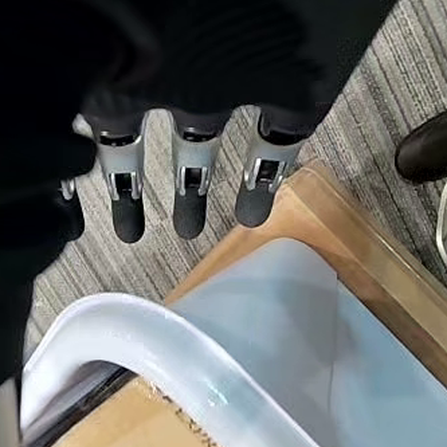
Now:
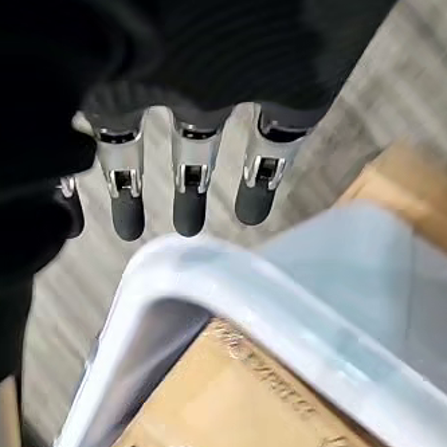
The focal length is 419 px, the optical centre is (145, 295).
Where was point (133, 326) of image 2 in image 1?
[56, 381]
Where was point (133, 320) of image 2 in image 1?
[57, 375]
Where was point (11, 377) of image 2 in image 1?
on the gripper
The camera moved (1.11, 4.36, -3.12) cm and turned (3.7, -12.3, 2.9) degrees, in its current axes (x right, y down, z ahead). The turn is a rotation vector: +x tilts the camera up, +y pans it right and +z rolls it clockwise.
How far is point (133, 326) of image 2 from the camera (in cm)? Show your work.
Same point in image 1: (56, 381)
Lens distortion: small
Without the rotation = (56, 381) rotated by (-3.7, 12.3, -2.9) degrees = (152, 410)
Parallax in y = 410 - 326 = 84 px
Pixels from centre = 410 - 295 = 115 px
Depth = (focal length * move down - pixels from centre * move ahead) / parallax = (419 * 4.36 - 115 * (-3.12)) / 84 = (1826.84 - (-358.8)) / 84 = 2185.64 / 84 = 26.0 cm
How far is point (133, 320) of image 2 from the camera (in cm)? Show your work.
Same point in image 1: (57, 375)
Lens distortion: small
Without the rotation = (57, 375) rotated by (-3.7, 12.3, -2.9) degrees = (152, 404)
Parallax in y = 404 - 320 = 84 px
Pixels from centre = 404 - 295 = 109 px
Depth = (focal length * move down - pixels from centre * move ahead) / parallax = (419 * 4.36 - 109 * (-3.12)) / 84 = (1826.84 - (-340.08)) / 84 = 2166.92 / 84 = 25.8 cm
